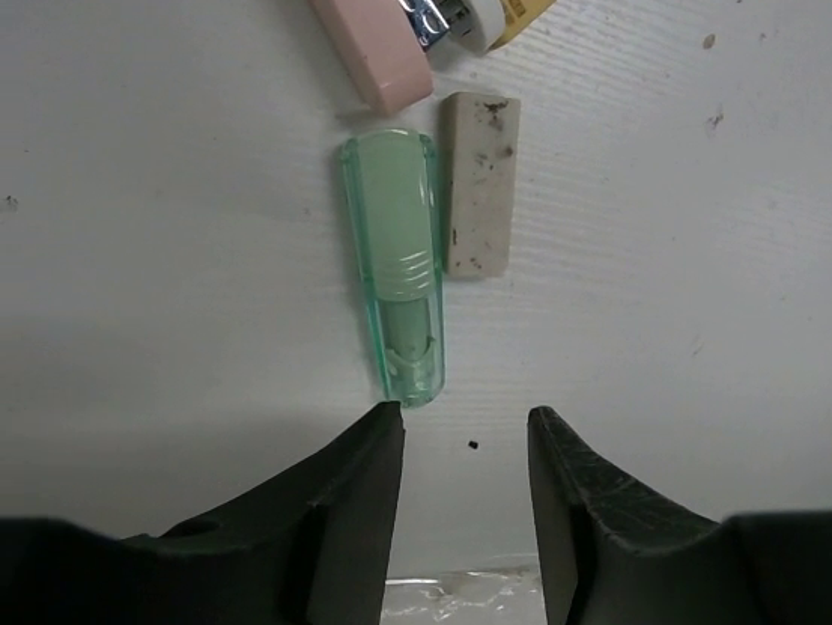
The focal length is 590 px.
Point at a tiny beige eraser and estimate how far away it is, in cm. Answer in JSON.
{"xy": [479, 121], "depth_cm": 17.4}
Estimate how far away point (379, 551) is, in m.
0.118
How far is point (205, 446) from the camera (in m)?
0.177
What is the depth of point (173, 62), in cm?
14.9
